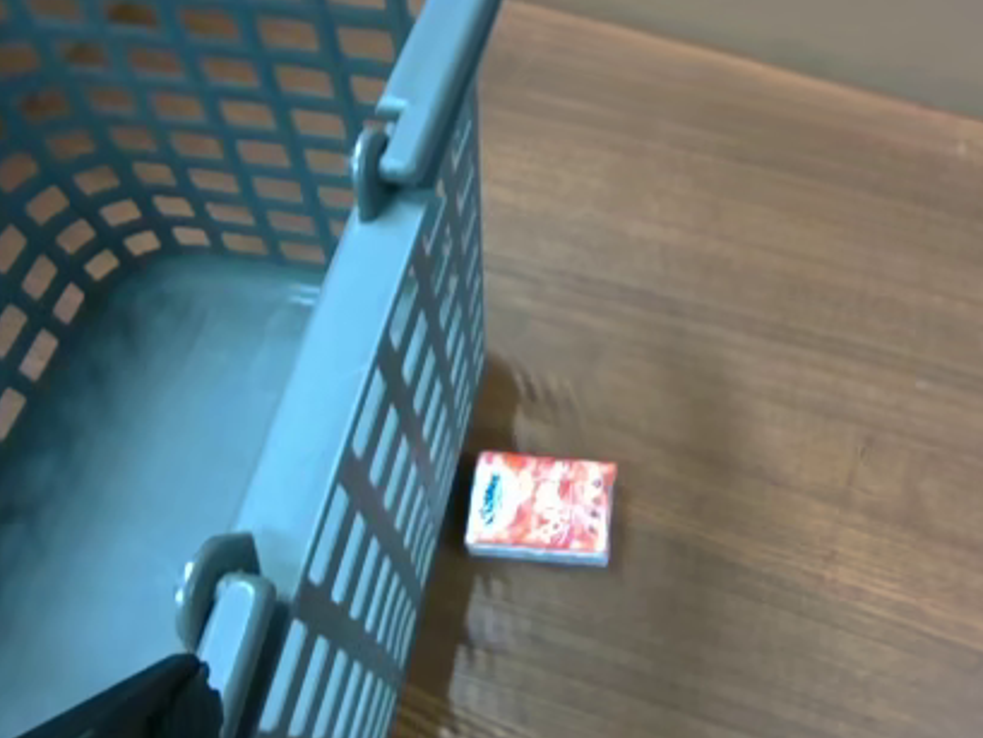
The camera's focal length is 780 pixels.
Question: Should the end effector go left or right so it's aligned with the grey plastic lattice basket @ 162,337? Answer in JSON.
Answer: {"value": "left"}

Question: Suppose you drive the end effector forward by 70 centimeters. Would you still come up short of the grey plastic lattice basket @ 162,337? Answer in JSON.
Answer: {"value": false}

